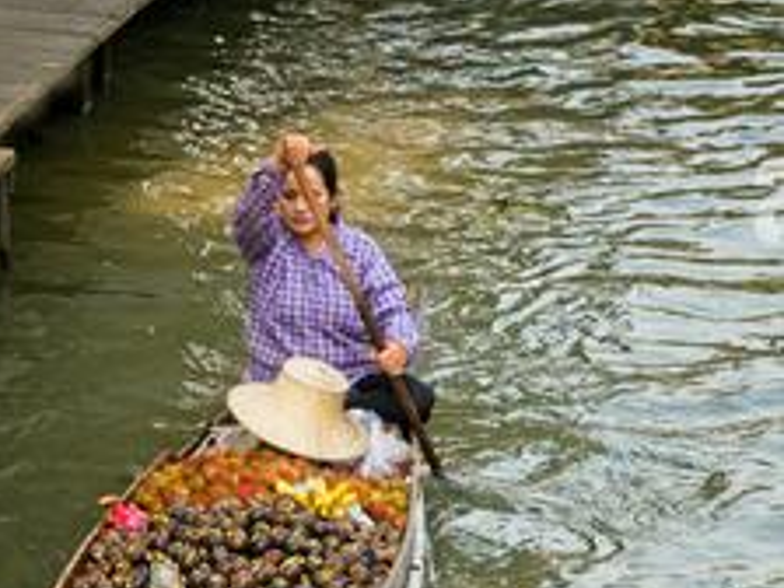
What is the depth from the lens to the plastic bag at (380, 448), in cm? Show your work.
Opposite edges: (371, 412), (371, 476)
True span across the view ≈ 25.1 cm
Span in pixels = 476 − 412 = 64 px
Focal length ≈ 3440 px
Depth = focal length × true span / span in pixels = 3440 × 25.1 / 64 = 1349.1 cm
